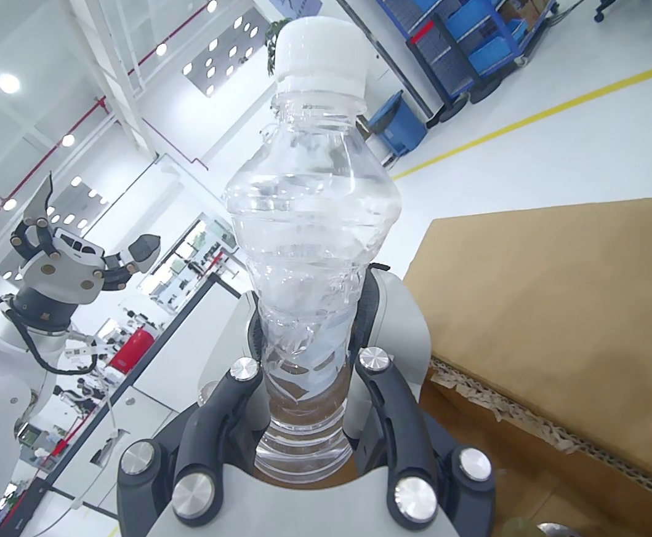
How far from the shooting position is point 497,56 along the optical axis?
285.2cm

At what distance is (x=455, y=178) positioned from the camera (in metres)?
2.225

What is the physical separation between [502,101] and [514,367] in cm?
313.3

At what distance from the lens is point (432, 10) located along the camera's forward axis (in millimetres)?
2897

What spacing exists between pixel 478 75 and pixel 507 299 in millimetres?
3621

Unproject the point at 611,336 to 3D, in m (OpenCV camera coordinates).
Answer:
(0.133, 0.032, 0.141)

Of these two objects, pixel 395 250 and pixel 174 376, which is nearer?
pixel 174 376

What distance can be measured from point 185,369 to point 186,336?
87 mm

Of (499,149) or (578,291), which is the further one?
(499,149)

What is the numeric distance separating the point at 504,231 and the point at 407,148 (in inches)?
138.44

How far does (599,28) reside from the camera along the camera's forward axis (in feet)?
7.171

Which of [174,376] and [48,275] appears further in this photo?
[174,376]

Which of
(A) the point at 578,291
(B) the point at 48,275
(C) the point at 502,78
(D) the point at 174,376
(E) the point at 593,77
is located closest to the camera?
(A) the point at 578,291

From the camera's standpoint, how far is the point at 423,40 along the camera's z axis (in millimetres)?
3107

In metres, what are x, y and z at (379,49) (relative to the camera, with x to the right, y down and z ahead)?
(0.538, -2.219, 3.124)

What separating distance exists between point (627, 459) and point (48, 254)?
0.472 m

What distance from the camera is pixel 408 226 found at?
2.225m

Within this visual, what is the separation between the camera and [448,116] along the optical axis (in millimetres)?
3263

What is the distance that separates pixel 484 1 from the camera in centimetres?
259.3

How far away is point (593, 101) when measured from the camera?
165.8 centimetres

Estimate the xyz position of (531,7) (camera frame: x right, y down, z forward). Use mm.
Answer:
(2013, -2548, 2928)

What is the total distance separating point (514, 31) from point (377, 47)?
125.4 centimetres

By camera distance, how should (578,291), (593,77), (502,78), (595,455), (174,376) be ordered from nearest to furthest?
(595,455) → (578,291) → (174,376) → (593,77) → (502,78)
